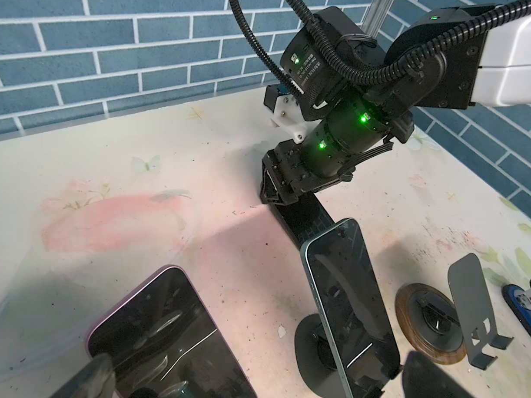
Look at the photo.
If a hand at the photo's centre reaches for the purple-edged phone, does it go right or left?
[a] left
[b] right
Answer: a
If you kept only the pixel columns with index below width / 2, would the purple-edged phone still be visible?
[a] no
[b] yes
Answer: b
